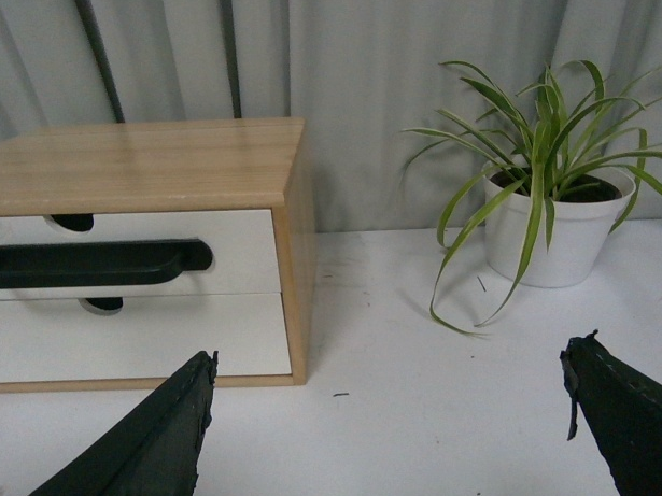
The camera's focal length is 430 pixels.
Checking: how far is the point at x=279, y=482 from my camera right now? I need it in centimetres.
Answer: 34.6
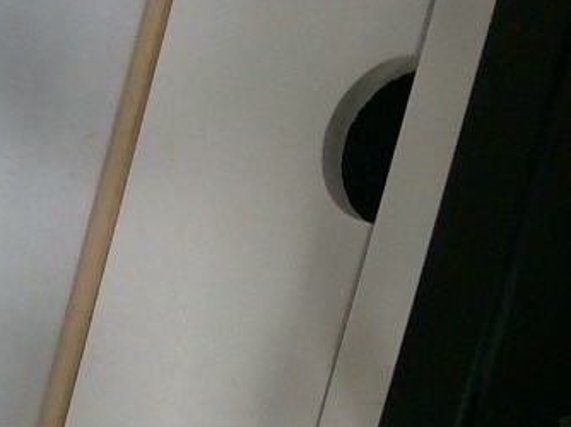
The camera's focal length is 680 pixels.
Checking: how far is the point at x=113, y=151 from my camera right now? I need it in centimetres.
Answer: 24.0
